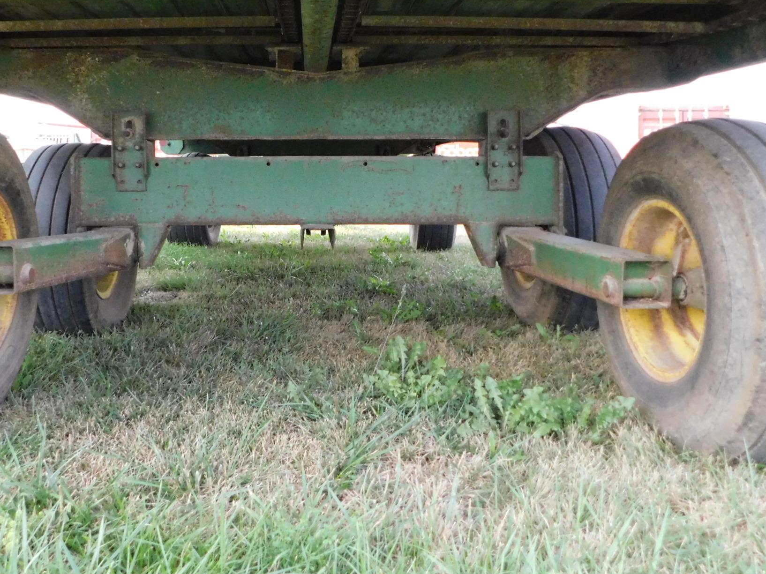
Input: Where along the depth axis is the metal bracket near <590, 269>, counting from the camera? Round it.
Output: Depth: 6 feet.
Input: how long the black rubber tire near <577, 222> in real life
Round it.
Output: 2 feet.
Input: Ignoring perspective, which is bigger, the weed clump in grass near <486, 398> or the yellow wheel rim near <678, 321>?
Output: The weed clump in grass comes out bigger.
